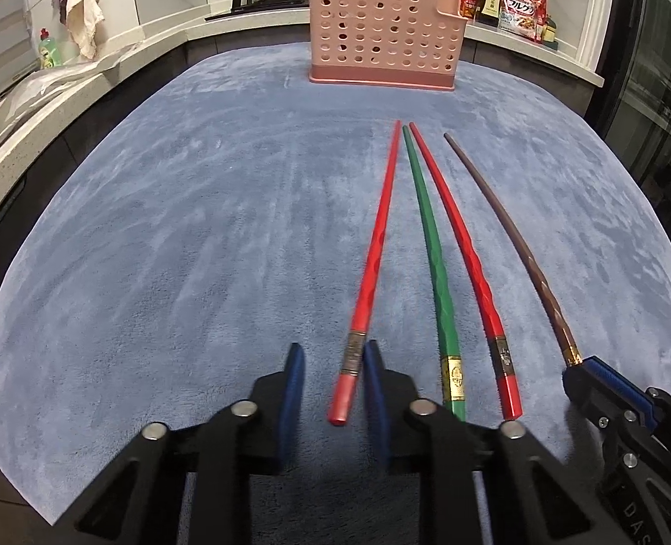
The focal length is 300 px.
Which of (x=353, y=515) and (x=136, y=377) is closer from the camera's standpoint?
(x=353, y=515)

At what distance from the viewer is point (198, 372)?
11.8 cm

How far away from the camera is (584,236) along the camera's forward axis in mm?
175

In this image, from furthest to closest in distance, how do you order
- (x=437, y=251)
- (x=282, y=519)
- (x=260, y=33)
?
(x=260, y=33) → (x=437, y=251) → (x=282, y=519)

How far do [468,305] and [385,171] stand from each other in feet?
0.356

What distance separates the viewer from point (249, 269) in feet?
0.491

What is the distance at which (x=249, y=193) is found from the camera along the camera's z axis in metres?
0.183

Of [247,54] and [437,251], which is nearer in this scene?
[437,251]

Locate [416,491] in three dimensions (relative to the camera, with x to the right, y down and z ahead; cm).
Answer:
(3.1, 8.5, 9.2)

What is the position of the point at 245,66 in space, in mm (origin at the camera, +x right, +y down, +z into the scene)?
(-134, -309, 363)

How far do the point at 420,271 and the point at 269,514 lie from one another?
0.435 feet

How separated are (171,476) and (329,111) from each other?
28.6cm

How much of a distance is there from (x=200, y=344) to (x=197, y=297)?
0.025 m

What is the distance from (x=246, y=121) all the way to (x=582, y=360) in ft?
1.010

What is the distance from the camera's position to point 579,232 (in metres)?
0.177

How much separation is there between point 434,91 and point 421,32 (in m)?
0.079

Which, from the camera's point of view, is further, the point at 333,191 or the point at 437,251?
the point at 333,191

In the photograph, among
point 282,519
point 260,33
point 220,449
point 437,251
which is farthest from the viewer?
point 260,33

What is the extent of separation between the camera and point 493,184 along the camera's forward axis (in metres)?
0.201

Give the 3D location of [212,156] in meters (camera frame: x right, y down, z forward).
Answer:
(-0.095, -0.090, 0.210)

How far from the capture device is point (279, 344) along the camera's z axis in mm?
128

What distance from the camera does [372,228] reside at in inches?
6.62

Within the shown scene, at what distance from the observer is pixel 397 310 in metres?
0.139
